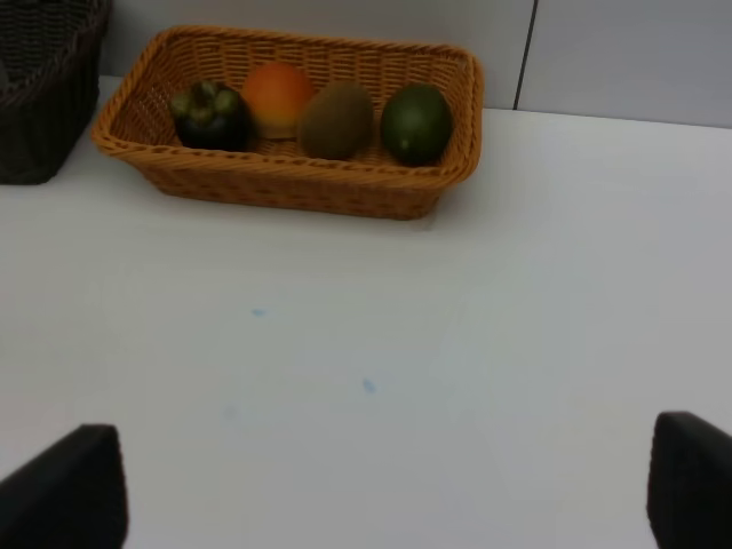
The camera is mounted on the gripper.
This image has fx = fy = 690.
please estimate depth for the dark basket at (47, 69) I'd estimate 21.2 inches.
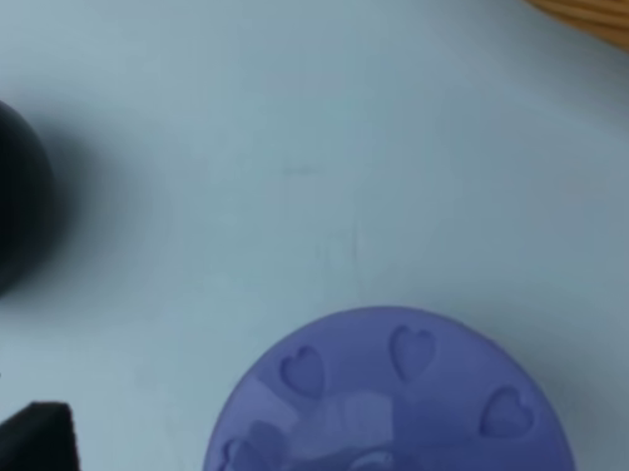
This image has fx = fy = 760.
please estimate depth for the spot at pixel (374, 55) I'd estimate 9.1 inches.
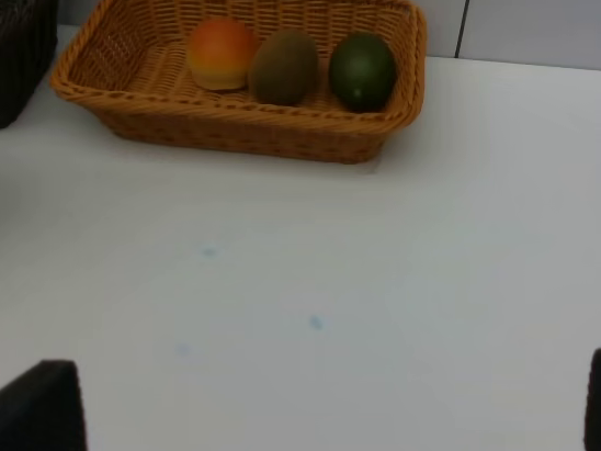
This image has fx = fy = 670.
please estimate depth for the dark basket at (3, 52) I'd estimate 21.7 inches.
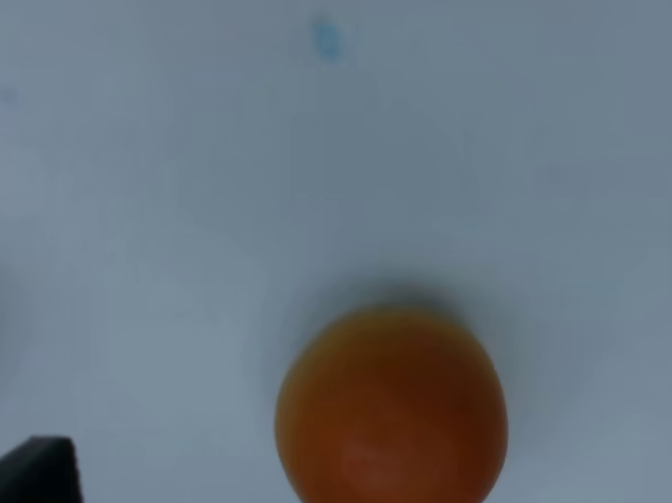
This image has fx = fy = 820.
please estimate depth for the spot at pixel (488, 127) I'd estimate 9.7 inches.
